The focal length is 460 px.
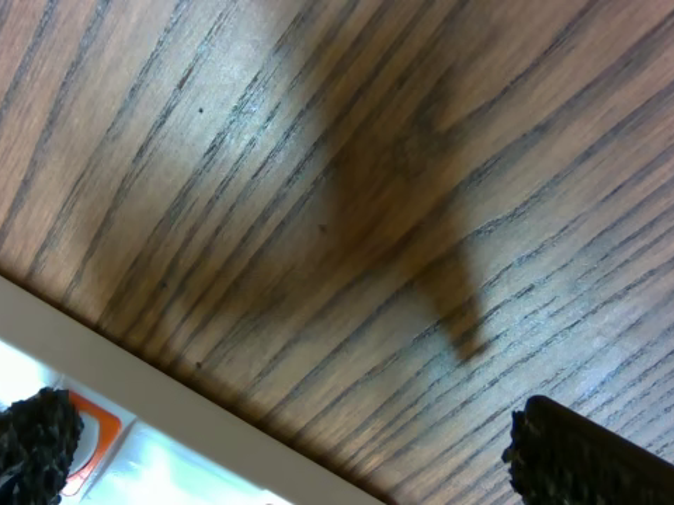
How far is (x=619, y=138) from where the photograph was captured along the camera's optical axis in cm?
9.2

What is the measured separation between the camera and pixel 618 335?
0.359 feet

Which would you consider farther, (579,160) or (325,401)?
(325,401)

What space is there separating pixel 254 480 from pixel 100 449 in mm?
35

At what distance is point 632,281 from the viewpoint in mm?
104

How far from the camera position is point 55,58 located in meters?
0.09

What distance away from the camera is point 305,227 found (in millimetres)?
99

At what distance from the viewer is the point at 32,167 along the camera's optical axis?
93 millimetres

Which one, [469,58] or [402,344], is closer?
[469,58]

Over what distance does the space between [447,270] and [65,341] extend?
8.7 cm

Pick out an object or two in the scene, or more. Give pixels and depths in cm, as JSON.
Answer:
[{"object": "red switch", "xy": [91, 415], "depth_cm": 9.5}]

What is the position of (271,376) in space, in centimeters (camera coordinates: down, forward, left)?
(3.1, 11.3, 1.7)

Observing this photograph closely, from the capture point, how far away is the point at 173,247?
100 mm

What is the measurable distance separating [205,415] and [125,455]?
20 millimetres

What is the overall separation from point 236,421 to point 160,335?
2.9cm

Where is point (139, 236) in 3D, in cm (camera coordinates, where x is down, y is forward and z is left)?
(-0.4, 9.9, 4.4)

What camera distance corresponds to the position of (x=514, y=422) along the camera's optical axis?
11.0cm
